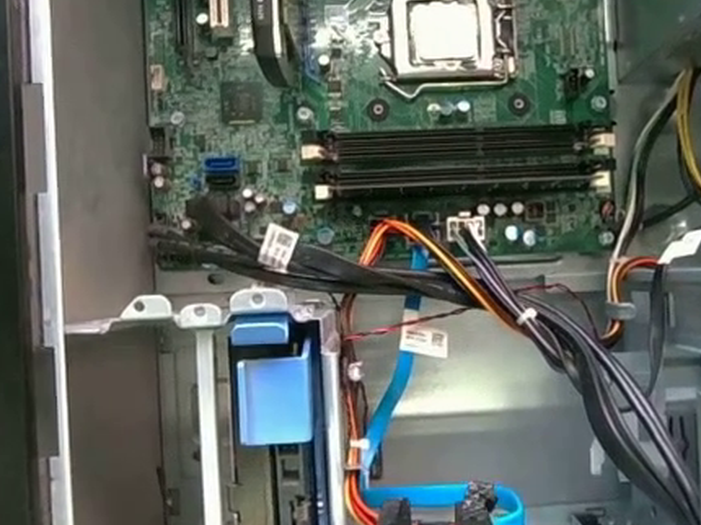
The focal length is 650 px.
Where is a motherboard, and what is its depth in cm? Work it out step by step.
Position in the image: (375, 46)
Edge pixels: (149, 66), (605, 66)
Span in the image = 605 - 149 = 456 px
Real span ≈ 24.2 cm
Depth = focal length × real span / span in the image = 650 × 24.2 / 456 = 34.5 cm
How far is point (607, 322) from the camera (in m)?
0.354
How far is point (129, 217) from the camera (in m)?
0.308
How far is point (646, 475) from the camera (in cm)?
23.5
